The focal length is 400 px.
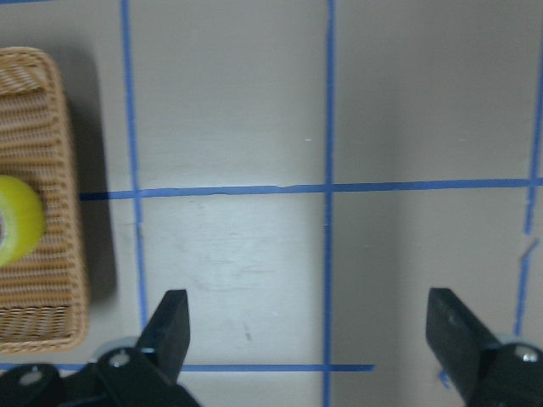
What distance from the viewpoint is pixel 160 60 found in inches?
18.40

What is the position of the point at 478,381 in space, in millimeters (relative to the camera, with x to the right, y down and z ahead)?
(53, 47, 105)

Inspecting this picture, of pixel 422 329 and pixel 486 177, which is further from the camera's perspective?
pixel 422 329

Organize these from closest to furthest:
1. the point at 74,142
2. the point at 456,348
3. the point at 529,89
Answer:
1. the point at 456,348
2. the point at 529,89
3. the point at 74,142

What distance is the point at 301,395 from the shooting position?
527 mm

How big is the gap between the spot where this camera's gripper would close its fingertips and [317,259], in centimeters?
34.1

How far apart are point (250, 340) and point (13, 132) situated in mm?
393

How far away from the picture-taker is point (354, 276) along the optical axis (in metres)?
0.497

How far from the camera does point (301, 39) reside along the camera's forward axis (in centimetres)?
45.5

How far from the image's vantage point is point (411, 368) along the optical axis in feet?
1.681

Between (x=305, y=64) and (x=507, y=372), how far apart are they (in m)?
0.418

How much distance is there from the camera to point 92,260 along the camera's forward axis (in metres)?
0.511

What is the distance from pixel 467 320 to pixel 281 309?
16.04 inches

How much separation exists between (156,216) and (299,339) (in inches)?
9.49

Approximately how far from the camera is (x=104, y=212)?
0.500 metres

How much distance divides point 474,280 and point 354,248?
0.504 ft

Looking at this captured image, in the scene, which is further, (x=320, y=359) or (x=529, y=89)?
(x=320, y=359)

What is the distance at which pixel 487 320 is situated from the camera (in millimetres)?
497

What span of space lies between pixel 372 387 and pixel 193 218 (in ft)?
1.051

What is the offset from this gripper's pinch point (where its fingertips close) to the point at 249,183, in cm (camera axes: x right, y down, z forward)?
(-4.6, -6.1, 32.6)

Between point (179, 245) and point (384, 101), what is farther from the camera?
point (179, 245)

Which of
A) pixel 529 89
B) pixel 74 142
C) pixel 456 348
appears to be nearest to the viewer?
pixel 456 348

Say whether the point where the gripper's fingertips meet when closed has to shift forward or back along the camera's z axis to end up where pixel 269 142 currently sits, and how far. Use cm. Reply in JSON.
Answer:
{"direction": "forward", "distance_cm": 31.7}

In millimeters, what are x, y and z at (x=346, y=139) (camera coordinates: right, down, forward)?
(81, -74, 471)

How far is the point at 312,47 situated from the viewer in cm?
45.6

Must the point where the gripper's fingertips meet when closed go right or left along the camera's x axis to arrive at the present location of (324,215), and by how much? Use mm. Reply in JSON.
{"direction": "right", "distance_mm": 45}

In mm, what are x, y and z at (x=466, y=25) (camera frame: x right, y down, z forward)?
(210, -199, 443)
